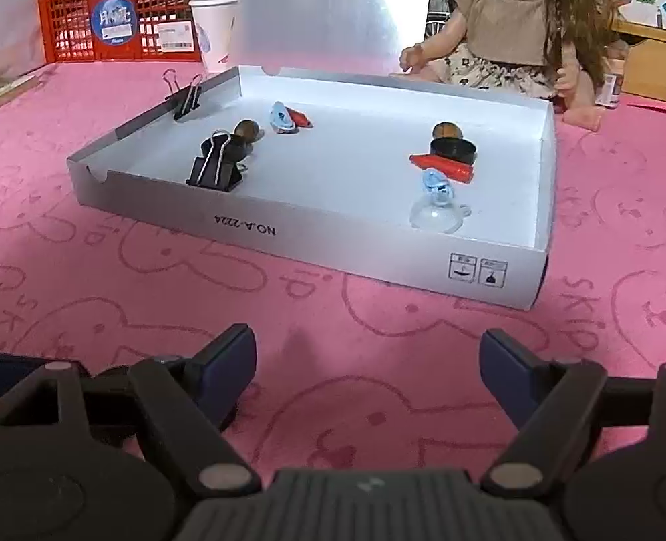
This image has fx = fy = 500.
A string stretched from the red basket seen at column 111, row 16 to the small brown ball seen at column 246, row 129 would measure 47.2 cm.
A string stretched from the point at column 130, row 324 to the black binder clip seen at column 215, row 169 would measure 13.4 cm.
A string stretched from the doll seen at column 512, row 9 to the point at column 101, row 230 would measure 41.8 cm.
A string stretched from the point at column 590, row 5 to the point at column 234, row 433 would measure 47.8 cm.
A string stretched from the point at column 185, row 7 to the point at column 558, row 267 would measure 59.1 cm.
